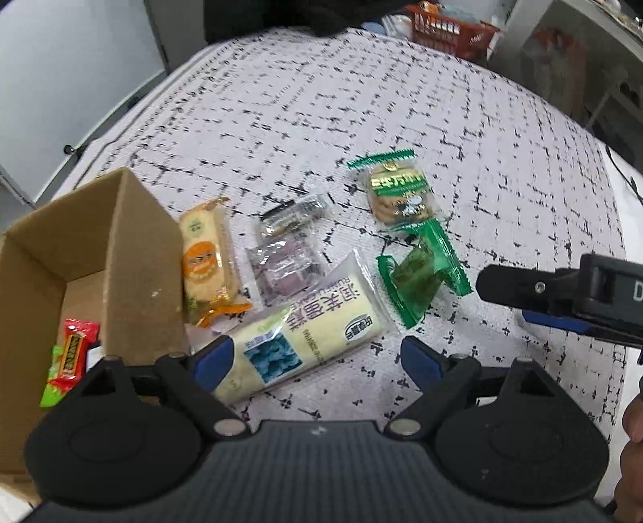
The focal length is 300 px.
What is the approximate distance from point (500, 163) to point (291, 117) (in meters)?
0.222

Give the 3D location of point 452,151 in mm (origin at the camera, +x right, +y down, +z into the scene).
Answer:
(133, -115, 257)

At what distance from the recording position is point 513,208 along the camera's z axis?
0.222 metres

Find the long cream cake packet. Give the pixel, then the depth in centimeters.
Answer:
(305, 326), 16.8 centimeters

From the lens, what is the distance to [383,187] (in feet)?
0.718

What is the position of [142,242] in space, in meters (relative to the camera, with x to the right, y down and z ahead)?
(-0.101, -0.015, 0.152)

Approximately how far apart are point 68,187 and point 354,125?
34.8 cm

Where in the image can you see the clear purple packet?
(285, 268)

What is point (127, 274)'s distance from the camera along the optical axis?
0.429 feet

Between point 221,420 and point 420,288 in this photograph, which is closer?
point 221,420

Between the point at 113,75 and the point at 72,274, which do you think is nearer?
the point at 72,274

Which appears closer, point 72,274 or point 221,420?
point 221,420

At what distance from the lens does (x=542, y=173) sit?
0.241 m

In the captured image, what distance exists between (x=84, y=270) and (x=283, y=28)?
473 millimetres

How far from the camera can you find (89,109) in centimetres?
84.9

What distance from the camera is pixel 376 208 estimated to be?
22.4cm

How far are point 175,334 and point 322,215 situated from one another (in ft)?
0.459

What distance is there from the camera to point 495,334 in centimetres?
17.8

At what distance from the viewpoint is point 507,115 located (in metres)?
0.284
